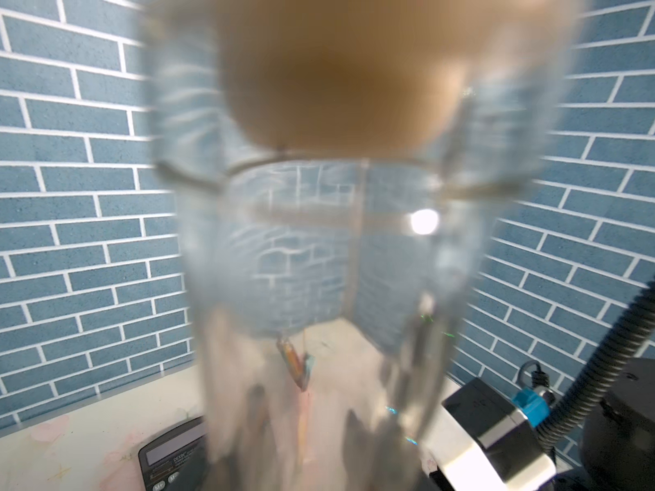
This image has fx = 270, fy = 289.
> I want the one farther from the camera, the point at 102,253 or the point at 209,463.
The point at 102,253.
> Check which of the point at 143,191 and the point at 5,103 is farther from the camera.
The point at 143,191.
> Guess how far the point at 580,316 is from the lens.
About 56.7 centimeters.
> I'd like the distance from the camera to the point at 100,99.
About 38.9 centimeters.
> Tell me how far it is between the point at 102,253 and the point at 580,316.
About 88.7 centimeters.
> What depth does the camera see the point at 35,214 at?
About 36.9 centimeters.
